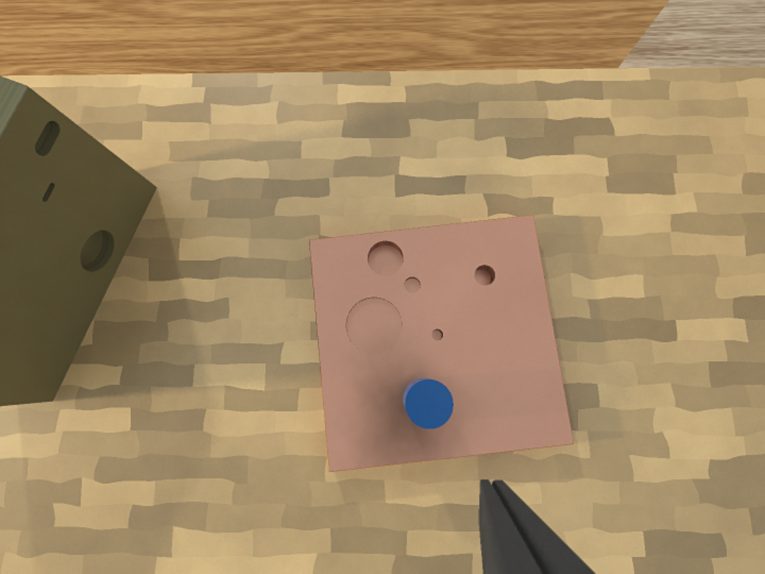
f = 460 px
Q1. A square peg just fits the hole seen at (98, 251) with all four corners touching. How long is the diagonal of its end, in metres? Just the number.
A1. 0.03

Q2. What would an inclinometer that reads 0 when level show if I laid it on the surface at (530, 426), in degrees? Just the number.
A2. 0

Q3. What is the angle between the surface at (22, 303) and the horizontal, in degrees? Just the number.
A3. 90

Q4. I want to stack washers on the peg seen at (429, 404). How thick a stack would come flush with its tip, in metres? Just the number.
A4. 0.04

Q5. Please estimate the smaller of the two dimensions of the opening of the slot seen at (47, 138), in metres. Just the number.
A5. 0.01

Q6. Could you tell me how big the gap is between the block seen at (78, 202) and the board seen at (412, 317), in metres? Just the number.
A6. 0.14

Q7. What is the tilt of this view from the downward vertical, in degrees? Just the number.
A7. 10

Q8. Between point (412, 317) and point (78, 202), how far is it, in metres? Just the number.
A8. 0.24

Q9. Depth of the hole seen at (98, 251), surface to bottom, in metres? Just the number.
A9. 0.01

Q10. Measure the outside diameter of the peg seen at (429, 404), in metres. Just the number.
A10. 0.03

